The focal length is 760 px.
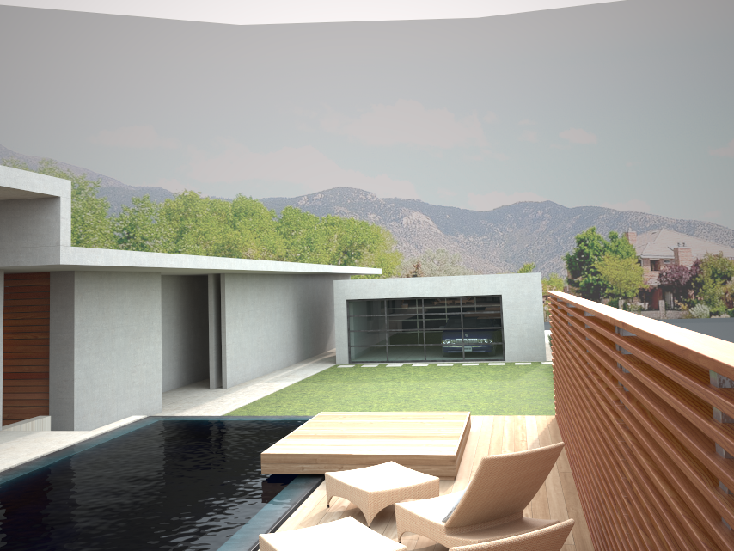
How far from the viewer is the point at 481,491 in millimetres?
5150

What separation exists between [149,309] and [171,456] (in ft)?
23.5

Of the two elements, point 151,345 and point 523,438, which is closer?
point 523,438

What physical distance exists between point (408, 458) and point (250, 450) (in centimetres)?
247

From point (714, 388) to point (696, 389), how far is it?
0.27ft

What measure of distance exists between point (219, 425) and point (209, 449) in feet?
5.44

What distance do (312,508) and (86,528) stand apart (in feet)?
6.22

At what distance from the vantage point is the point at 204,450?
9.46 metres

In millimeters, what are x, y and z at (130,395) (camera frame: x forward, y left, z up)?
(15063, 4628, -2337)

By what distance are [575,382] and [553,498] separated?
1128 mm

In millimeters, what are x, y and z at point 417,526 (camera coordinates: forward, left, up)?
(5643, -358, -1788)

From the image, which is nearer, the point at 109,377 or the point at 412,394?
the point at 109,377

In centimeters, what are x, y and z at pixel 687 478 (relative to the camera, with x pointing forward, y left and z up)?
(243, -99, -62)

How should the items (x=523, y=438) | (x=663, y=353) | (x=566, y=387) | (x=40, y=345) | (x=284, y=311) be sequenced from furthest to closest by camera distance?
(x=284, y=311), (x=40, y=345), (x=523, y=438), (x=566, y=387), (x=663, y=353)

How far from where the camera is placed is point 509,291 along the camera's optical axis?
968 inches

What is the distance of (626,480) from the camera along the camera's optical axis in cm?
373

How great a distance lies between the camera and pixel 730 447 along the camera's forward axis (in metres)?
1.74

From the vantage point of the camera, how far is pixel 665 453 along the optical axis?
2.76 meters

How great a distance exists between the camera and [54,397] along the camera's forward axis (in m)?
13.2

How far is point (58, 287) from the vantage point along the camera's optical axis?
521 inches

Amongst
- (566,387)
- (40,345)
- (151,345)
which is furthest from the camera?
(151,345)

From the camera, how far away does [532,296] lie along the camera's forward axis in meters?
24.4

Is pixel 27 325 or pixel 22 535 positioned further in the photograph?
pixel 27 325
